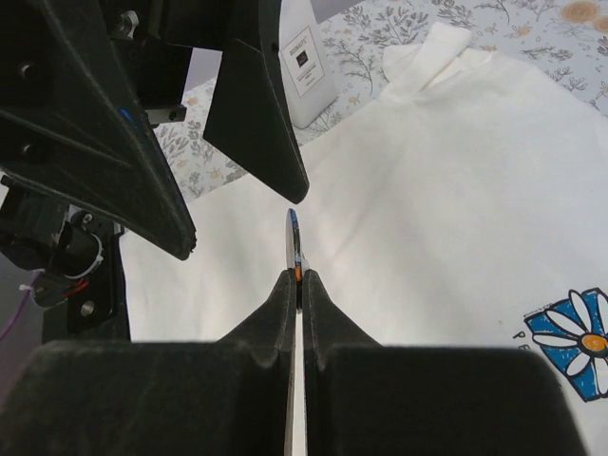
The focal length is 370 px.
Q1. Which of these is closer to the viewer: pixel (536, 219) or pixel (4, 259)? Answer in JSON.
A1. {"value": "pixel (536, 219)"}

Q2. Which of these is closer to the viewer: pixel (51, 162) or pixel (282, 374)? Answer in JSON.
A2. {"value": "pixel (282, 374)"}

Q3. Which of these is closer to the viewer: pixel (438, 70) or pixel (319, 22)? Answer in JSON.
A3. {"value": "pixel (438, 70)"}

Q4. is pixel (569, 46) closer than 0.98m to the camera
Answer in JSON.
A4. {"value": true}

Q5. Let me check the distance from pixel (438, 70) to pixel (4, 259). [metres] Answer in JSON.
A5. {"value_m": 0.694}

